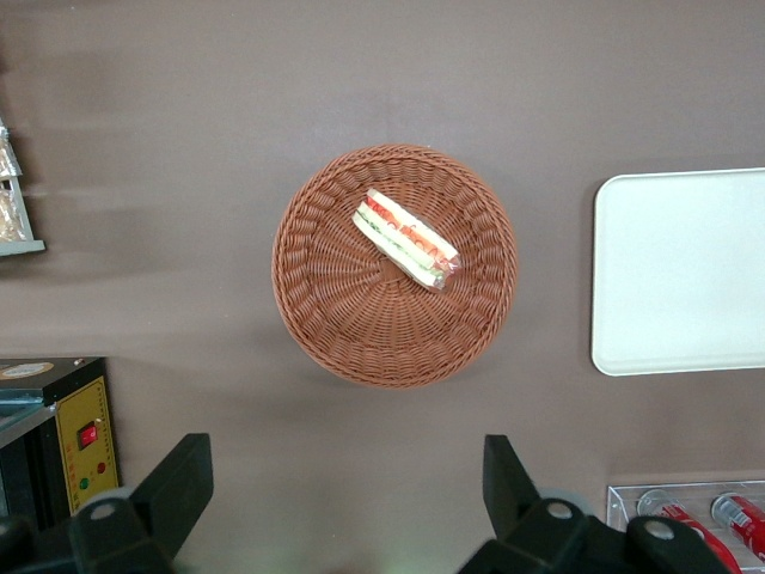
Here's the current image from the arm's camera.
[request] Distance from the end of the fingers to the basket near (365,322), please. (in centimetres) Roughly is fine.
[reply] Around 45 cm.
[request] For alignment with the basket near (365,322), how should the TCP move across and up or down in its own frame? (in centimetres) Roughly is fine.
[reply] Left 1 cm and down 6 cm.
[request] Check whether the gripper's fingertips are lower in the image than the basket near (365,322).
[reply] Yes.
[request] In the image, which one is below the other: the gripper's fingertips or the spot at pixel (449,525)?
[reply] The spot at pixel (449,525).
